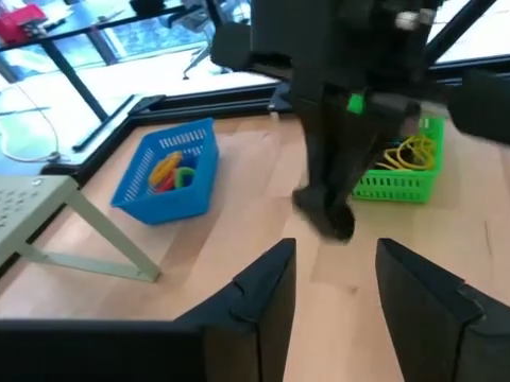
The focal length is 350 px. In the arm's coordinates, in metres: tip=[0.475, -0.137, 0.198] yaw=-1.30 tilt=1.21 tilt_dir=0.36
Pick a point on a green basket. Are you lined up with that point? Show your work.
Green basket: pixel (387, 185)
Spot straight below the gripper: below the picture
Offset right in the picture ~ 0.042 m
Offset up in the picture ~ 0.205 m
Picture right, in the arm's axes = (cos(yaw), sin(yaw)) = (cos(-1.30), sin(-1.30)) = (0.267, -0.964)
Picture up, in the arm's axes = (-sin(yaw), cos(yaw)) = (0.964, 0.267)
Move = offset right * picture right + offset up * picture up = 0.042 * (0.267, -0.964) + 0.205 * (0.964, 0.267) = (0.209, 0.014) m
Target = tip + move = (0.475, -0.137) + (0.209, 0.014) = (0.684, -0.123) m
Length of the move = sqrt(0.209**2 + 0.014**2) = 0.209 m
Lined up (within 0.02 m)? 0.209 >= 0.02, so no
